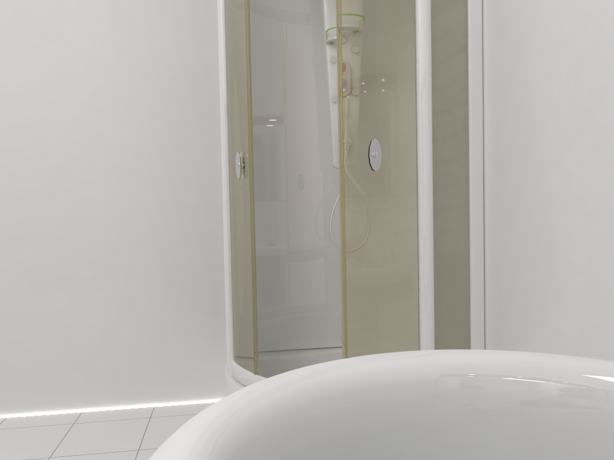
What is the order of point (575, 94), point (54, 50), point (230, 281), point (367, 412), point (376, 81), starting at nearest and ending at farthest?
point (367, 412)
point (575, 94)
point (376, 81)
point (230, 281)
point (54, 50)

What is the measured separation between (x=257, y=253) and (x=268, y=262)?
0.24 ft

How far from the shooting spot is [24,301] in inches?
97.6

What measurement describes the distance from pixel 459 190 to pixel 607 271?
25.3 inches

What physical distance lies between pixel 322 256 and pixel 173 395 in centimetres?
100

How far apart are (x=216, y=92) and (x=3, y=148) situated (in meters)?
1.01

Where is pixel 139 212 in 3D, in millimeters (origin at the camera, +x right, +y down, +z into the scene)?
(-802, -82, 2543)

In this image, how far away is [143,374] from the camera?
257 cm

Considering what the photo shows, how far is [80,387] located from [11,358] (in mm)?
340

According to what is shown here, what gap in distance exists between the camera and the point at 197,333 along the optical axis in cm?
260

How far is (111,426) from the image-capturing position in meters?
2.35

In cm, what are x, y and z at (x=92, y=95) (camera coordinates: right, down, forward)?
(-101, -63, 249)

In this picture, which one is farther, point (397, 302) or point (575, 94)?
point (397, 302)

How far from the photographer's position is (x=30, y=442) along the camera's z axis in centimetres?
221

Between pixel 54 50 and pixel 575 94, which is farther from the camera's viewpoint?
pixel 54 50

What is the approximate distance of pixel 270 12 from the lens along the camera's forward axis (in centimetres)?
258

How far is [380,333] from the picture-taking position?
1814 millimetres

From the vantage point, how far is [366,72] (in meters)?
1.78

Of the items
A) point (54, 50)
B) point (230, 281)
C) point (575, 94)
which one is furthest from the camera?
point (54, 50)

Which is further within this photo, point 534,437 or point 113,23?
point 113,23

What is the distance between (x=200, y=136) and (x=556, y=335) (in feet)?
5.87

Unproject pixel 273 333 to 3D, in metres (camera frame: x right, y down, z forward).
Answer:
(-0.17, 0.52, 2.64)

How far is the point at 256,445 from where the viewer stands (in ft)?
2.53
